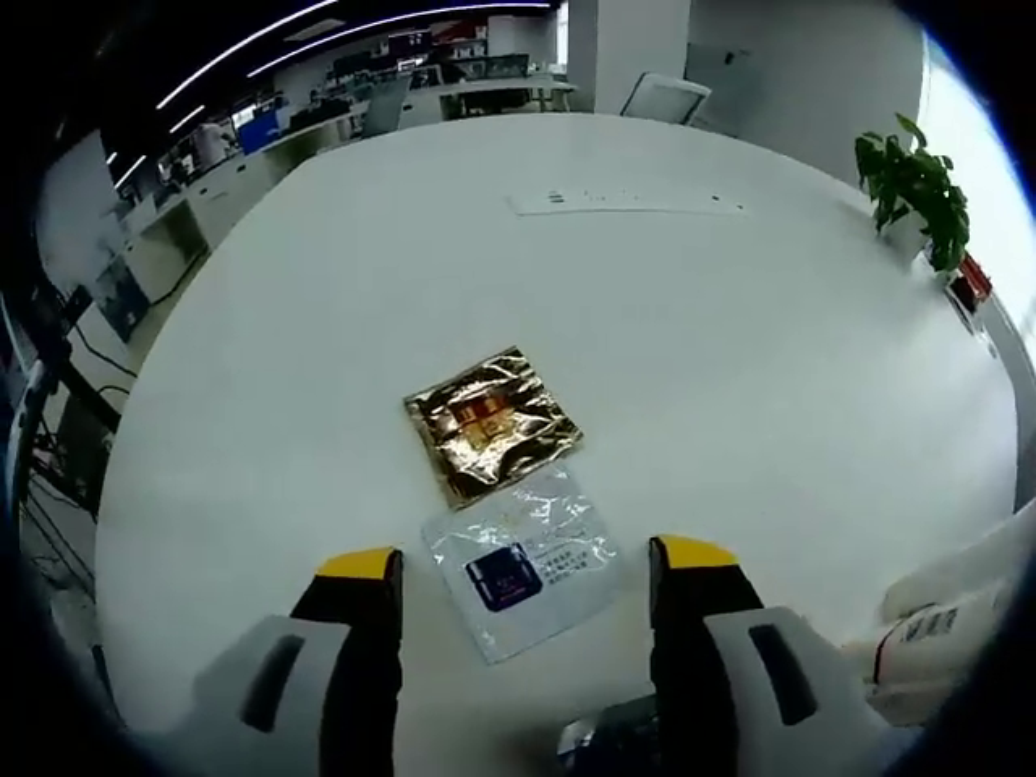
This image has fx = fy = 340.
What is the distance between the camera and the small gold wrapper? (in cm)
about 15.5 centimetres

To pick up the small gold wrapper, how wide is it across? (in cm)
about 6.3 centimetres

